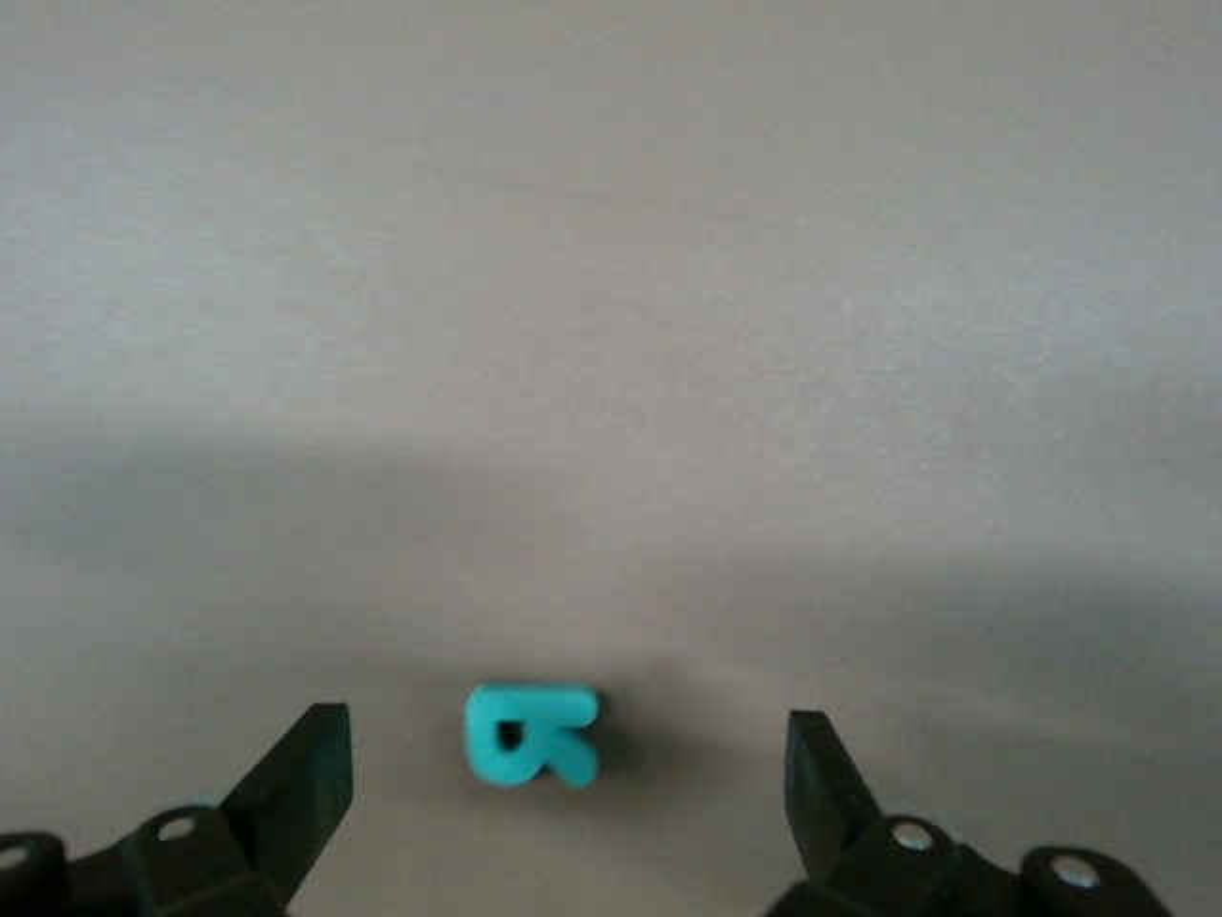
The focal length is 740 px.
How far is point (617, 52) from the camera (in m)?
0.195
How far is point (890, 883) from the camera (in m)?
0.094
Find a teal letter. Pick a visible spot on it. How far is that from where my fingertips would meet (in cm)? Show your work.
Where the fingertips would meet: at (570, 746), depth ≈ 16.4 cm
Teal letter: at (531, 738), depth ≈ 19.3 cm
Forward = object depth - fingertip depth = 19.3 - 16.4 = 2.9 cm
Right of the fingertips ≈ -1.2 cm
Down from the fingertips ≈ 0.9 cm
Distance = sqrt(forward^2 + right^2 + down^2) = sqrt(2.9^2 + (-1.2)^2 + 0.9^2) = 3.3 cm
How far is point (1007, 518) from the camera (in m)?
0.200
